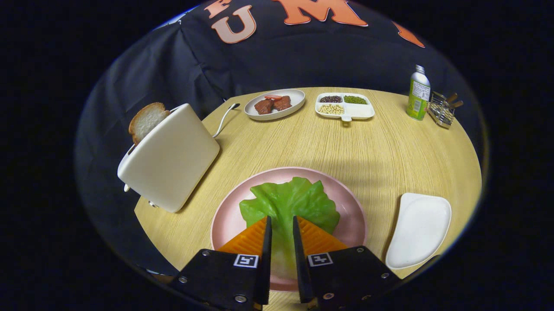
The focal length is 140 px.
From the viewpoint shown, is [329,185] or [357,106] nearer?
[329,185]

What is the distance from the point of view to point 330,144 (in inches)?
10.43

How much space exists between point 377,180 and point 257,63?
0.81 m

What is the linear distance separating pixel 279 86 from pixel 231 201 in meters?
0.73

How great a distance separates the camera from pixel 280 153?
285 mm

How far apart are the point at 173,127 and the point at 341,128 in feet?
1.12

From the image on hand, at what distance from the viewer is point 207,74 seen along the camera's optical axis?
2.304 ft

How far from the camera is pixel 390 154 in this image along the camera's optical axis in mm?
207

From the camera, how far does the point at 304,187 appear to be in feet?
0.60

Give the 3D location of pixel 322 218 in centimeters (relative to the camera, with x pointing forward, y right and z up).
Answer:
(14.7, 4.7, -7.6)

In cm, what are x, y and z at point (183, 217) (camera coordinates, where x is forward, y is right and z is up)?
(22.9, -21.1, -13.8)

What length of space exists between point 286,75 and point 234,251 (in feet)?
2.56

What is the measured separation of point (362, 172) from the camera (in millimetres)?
204

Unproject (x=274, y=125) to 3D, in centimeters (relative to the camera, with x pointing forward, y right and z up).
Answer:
(36.6, -2.0, 11.0)

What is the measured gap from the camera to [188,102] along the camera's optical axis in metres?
0.73

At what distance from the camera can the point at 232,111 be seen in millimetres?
524

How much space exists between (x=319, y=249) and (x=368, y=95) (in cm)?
51.9

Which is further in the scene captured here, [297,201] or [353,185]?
[353,185]

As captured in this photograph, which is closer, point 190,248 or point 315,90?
point 190,248

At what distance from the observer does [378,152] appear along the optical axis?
21.9 cm

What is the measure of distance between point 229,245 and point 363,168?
0.22m

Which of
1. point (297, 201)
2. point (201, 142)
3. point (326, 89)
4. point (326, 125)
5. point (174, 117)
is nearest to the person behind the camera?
point (297, 201)

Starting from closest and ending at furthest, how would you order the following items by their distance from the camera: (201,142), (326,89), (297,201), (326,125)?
1. (297,201)
2. (201,142)
3. (326,125)
4. (326,89)
